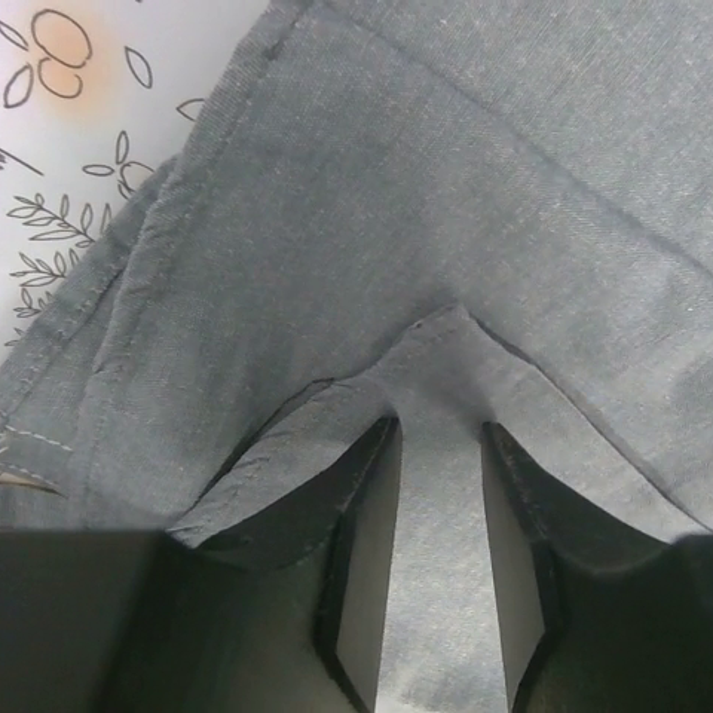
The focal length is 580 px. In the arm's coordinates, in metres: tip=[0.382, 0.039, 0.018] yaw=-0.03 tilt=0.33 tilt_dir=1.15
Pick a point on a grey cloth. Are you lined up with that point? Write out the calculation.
Grey cloth: pixel (666, 201)
Spot straight below the gripper: (438, 432)
Gap right in the picture ≈ 0.044 m
Gap up in the picture ≈ 0.060 m
Picture right, in the arm's axes = (cos(yaw), sin(yaw)) = (cos(-0.03), sin(-0.03)) = (1.000, -0.030)
Picture up, in the arm's axes = (-sin(yaw), cos(yaw)) = (0.030, 1.000)
Move = gap right * picture right + gap up * picture up = 0.044 * (1.000, -0.030) + 0.060 * (0.030, 1.000) = (0.046, 0.059) m
New position = tip + move = (0.382, 0.039) + (0.046, 0.059) = (0.428, 0.098) m
Distance to move = sqrt(0.046^2 + 0.059^2) = 0.075 m
Lined up (within 0.02 m)? 0.075 >= 0.02, so no
